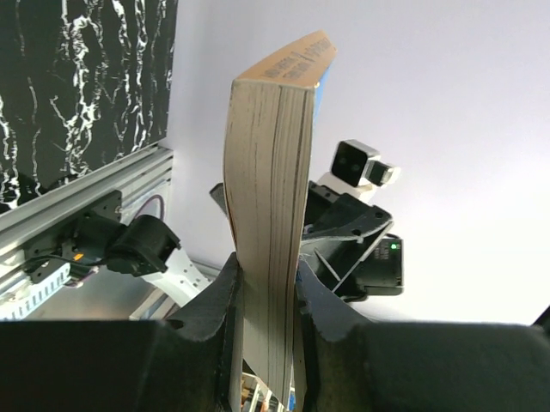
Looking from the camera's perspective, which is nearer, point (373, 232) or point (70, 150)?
point (373, 232)

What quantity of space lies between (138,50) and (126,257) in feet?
1.097

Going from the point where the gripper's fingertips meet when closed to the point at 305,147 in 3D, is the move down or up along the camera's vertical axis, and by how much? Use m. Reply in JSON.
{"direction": "up", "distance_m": 0.035}

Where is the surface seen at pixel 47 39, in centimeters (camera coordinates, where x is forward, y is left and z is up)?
(37.4, 25.8, 19.1)

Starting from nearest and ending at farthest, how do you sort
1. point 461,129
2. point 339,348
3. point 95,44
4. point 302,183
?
point 339,348
point 302,183
point 95,44
point 461,129

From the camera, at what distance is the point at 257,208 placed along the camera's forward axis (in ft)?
0.324

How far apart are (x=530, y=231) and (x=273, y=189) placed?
0.829 metres

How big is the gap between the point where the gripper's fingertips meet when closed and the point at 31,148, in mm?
392

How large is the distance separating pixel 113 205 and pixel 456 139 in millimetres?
662

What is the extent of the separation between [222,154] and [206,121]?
0.081m

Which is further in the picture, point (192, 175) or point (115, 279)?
point (192, 175)

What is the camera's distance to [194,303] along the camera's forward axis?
8.4cm

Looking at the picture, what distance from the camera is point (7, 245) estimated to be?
0.403m

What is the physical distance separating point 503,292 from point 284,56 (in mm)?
902

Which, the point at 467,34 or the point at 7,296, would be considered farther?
the point at 467,34

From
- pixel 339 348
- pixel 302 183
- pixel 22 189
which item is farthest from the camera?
pixel 22 189

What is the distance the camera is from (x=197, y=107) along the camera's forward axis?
0.718m

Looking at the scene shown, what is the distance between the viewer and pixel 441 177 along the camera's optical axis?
695mm

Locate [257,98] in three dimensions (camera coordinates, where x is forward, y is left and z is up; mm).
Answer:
(84, 5, 28)

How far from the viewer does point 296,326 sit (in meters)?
0.101

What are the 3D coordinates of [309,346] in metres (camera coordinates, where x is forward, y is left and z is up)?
(0.070, -0.007, -0.029)

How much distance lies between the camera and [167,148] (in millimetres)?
770

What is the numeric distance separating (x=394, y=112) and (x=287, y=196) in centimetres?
63.9

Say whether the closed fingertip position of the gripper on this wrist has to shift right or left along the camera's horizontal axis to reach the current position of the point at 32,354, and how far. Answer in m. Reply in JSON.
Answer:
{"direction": "left", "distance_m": 0.021}

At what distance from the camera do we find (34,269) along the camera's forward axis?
0.446m

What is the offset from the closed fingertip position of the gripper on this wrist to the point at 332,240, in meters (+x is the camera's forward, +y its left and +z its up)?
(0.132, -0.049, -0.007)

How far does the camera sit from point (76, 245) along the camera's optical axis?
1.668 ft
